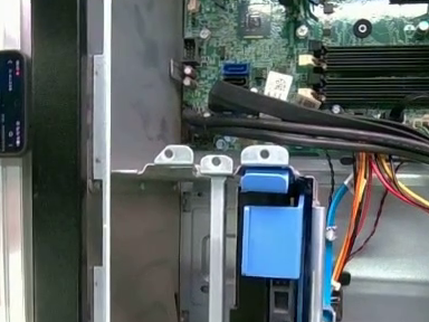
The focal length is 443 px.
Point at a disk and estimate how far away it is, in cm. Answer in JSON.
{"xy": [270, 320], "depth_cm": 16.9}
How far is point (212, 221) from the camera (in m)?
0.169
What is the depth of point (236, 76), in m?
0.298
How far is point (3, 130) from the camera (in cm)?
33.9
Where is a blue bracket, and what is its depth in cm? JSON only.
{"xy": [270, 238], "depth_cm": 16.2}
